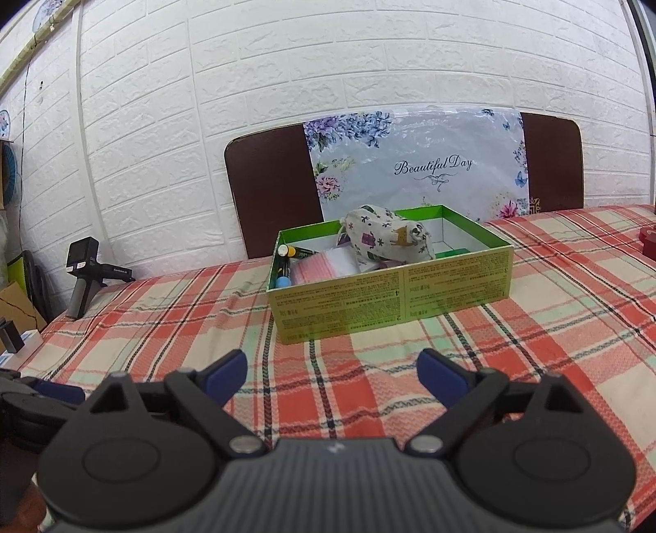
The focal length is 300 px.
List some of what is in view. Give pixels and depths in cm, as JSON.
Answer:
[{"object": "shallow green cardboard box", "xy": [391, 293], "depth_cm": 31.6}]

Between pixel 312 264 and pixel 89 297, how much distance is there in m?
0.553

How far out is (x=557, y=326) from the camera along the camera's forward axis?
0.266 meters

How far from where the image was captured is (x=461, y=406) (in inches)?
2.76

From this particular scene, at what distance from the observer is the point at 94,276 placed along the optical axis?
0.538m

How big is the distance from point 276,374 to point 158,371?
0.157 m

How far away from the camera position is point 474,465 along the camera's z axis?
1.81 inches

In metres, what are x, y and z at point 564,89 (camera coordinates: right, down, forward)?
(0.600, -0.505, 0.509)

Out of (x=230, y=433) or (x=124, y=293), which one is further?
(x=124, y=293)

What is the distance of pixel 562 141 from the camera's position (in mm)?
548

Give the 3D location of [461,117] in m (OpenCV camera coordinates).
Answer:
(0.261, -0.341, 0.533)

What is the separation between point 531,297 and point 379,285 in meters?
0.201

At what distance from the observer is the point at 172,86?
1.606 feet

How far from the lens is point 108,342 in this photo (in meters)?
0.377

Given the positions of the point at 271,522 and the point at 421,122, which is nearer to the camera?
the point at 271,522

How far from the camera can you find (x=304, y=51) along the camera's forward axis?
487 millimetres

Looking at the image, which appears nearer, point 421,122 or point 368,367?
point 368,367

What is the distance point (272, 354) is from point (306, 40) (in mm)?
589
